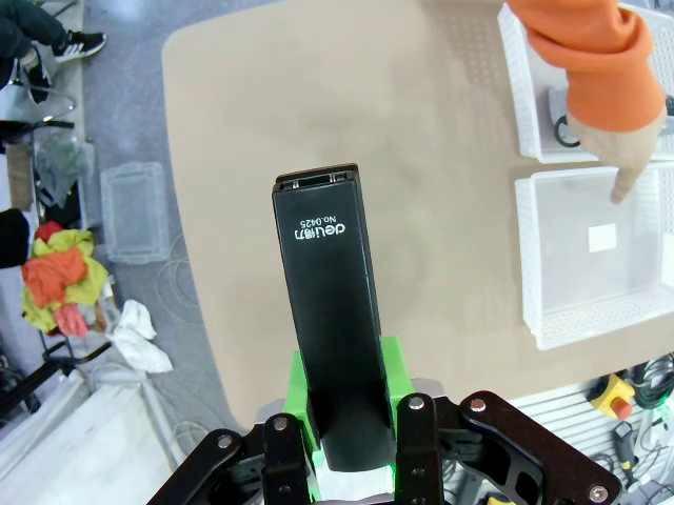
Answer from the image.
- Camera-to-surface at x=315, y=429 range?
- Approximately 0.12 m.
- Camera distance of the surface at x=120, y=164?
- Roughly 1.32 m.
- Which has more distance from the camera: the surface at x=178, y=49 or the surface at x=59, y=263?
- Probably the surface at x=59, y=263.
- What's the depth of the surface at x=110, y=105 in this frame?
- The surface at x=110, y=105 sits about 1.28 m away.
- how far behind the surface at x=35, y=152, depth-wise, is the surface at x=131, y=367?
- Estimated 0.35 m.
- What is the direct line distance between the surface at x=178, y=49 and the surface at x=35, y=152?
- I get 1.34 m.
